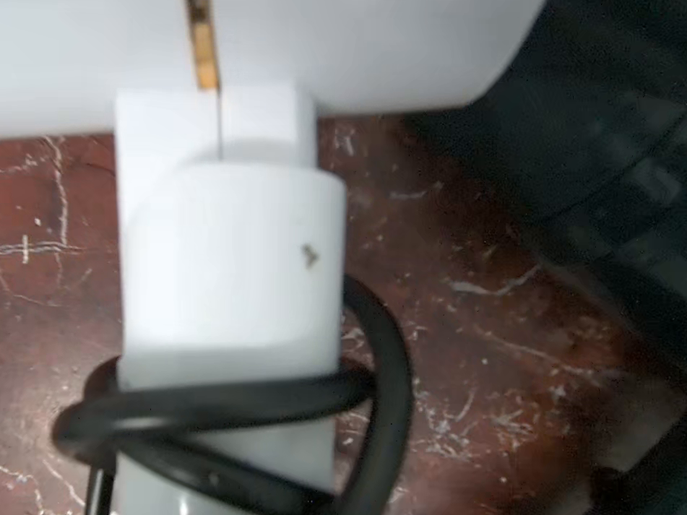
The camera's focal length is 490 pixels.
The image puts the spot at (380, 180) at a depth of 0.167 m.
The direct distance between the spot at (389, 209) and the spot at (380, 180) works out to 0.009 m.
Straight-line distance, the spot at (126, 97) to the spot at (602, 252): 0.108 m.
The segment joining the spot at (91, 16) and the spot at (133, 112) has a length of 0.012 m.
